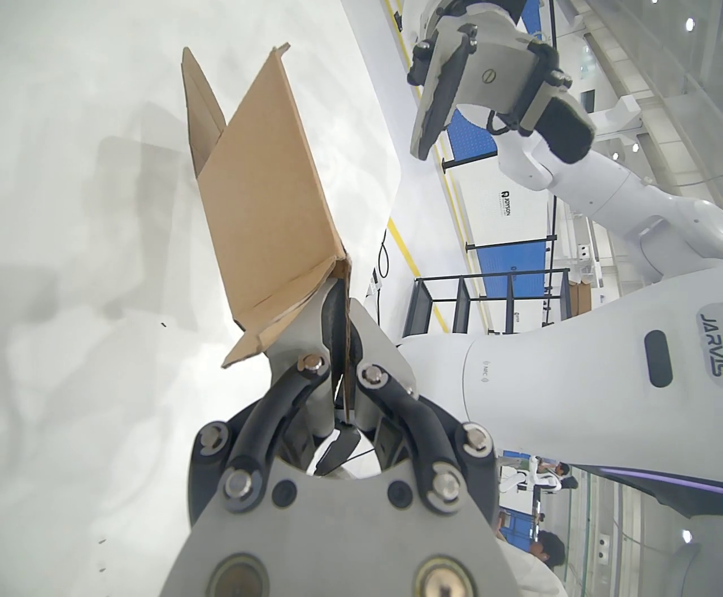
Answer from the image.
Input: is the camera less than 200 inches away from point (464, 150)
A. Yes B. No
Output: A. Yes
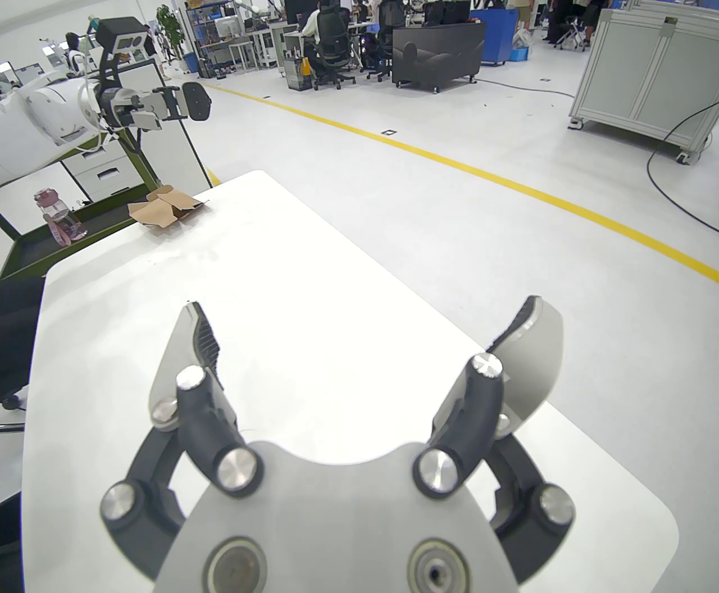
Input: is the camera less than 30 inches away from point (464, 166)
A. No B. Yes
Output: A. No
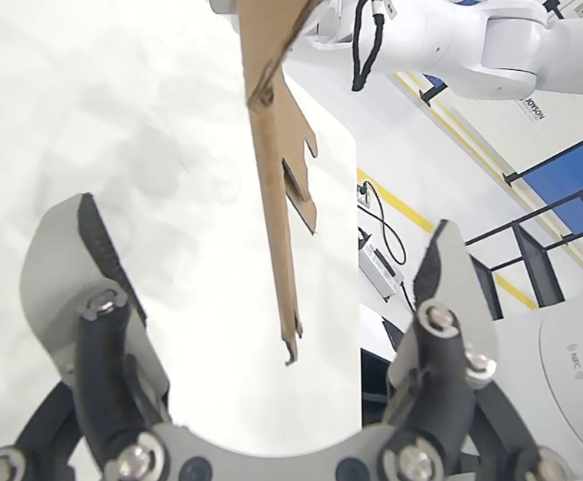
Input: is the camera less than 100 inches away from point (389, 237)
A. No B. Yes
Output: B. Yes
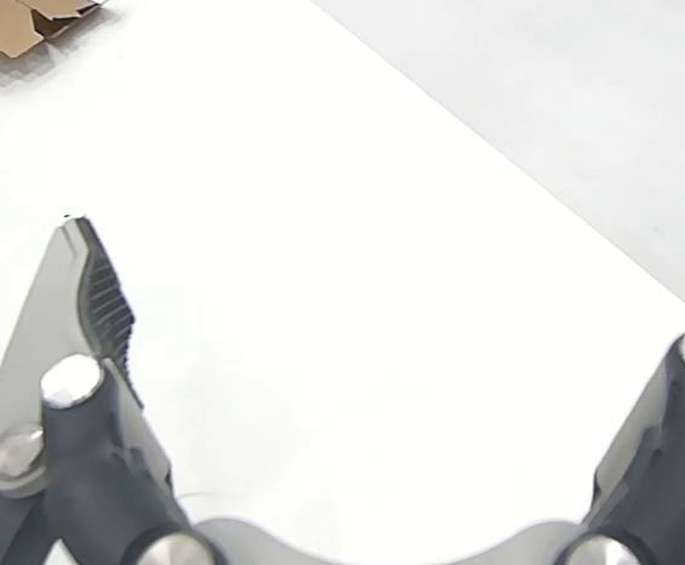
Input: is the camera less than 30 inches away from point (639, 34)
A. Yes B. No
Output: B. No
